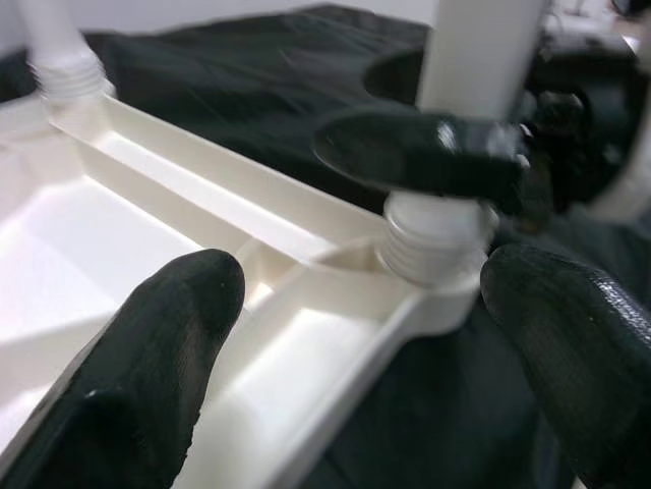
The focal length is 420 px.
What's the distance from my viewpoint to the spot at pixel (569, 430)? 6.5cm
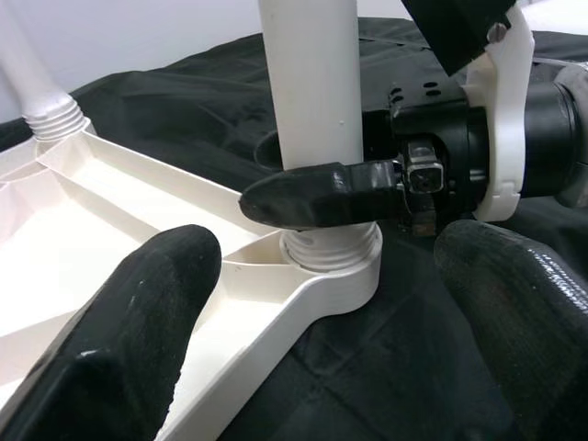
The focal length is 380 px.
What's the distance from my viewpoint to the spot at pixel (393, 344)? 15.7cm
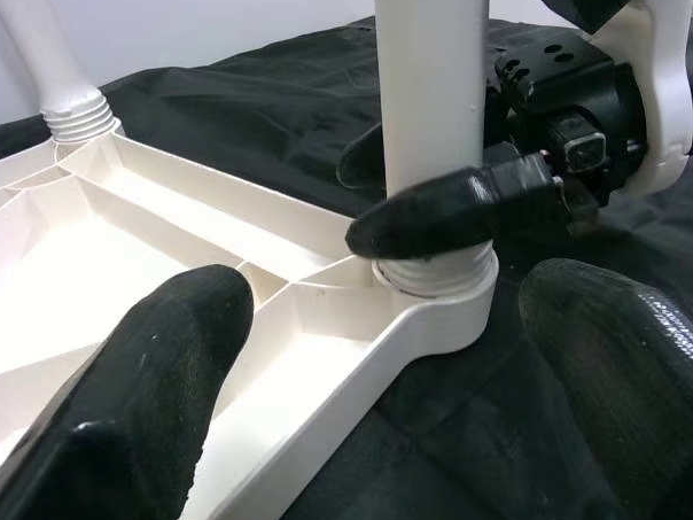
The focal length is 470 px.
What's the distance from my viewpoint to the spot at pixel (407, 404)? 15.0cm
